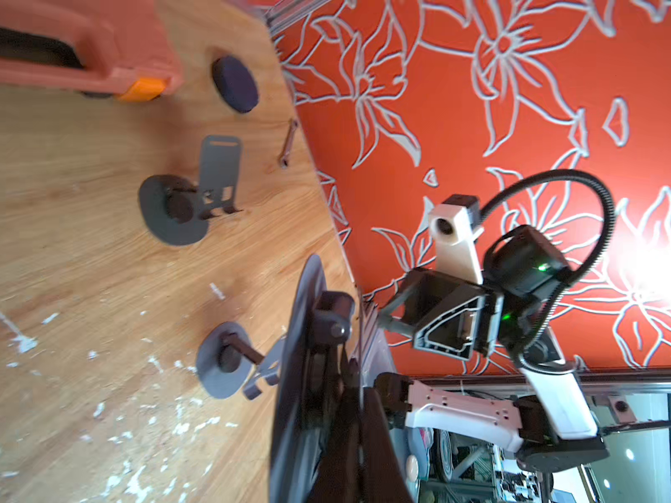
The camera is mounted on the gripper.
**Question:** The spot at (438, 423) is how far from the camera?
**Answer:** 51.0 cm

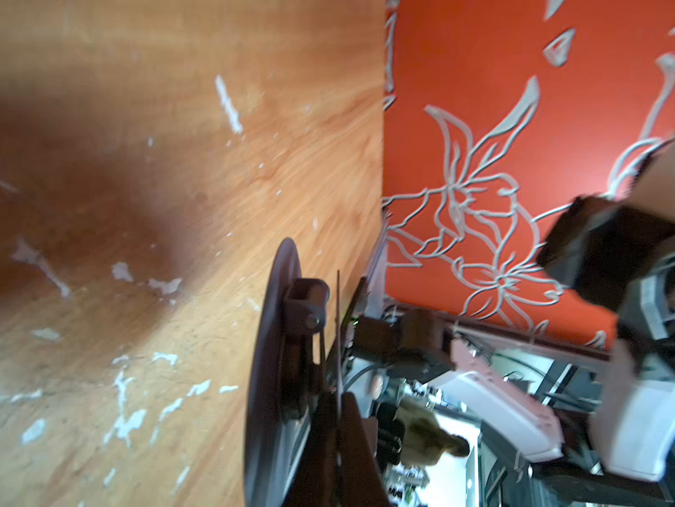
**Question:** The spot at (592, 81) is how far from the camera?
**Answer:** 43.0 cm

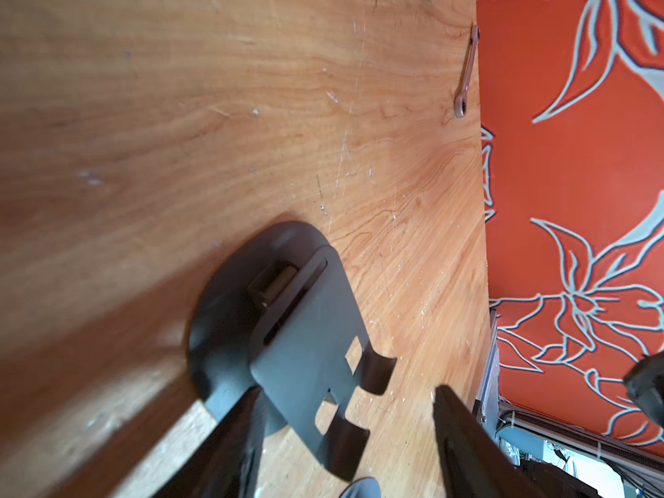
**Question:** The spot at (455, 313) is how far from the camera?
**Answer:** 34.7 cm

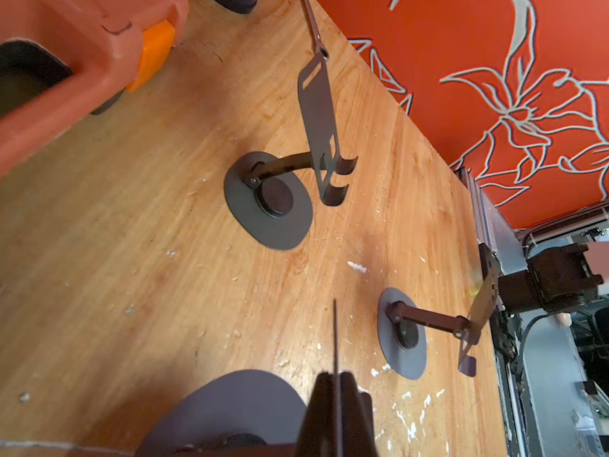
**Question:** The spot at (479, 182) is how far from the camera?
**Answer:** 73.5 cm

